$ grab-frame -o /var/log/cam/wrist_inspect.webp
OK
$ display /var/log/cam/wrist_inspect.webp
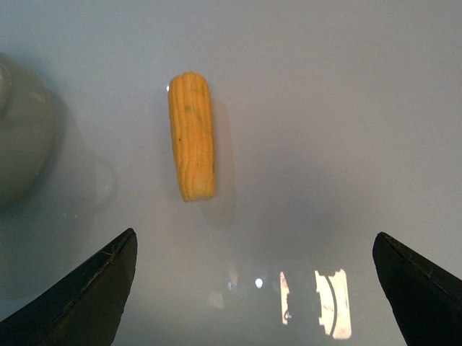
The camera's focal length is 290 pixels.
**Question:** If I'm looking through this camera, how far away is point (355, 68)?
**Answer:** 36.5 centimetres

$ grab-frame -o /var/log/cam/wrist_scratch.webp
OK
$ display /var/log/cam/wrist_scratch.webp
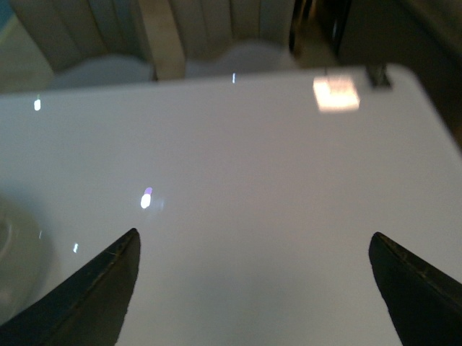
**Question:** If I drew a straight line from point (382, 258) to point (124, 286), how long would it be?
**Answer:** 8.2 centimetres

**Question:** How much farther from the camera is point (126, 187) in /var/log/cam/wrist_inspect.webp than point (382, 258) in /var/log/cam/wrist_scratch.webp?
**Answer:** 28.6 centimetres

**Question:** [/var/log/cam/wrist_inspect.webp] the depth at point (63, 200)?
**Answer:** 38.7 centimetres

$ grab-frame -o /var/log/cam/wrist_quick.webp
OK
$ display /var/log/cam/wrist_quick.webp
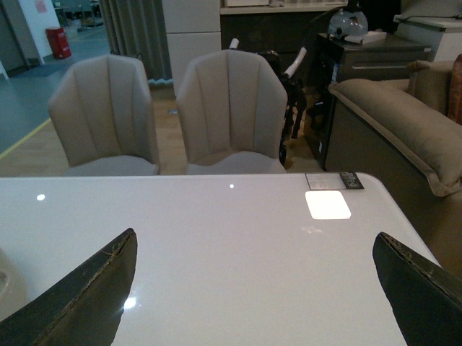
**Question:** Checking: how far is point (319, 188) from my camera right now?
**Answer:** 74.4 centimetres

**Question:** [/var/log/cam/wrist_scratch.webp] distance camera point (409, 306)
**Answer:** 8.0 centimetres

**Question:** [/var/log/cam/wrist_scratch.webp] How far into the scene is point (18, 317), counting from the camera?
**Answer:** 6.2 centimetres

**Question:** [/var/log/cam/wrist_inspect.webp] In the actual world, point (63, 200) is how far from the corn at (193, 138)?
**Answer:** 21.4 centimetres

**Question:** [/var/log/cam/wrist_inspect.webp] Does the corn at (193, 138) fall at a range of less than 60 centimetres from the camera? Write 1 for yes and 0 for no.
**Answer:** 1

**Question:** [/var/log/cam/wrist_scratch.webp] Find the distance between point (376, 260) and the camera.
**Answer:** 9.6 centimetres

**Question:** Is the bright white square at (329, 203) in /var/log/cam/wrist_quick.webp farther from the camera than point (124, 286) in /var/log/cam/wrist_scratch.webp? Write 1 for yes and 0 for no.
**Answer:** 1

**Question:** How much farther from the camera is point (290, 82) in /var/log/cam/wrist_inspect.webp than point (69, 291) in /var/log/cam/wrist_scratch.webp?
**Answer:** 30.4 centimetres

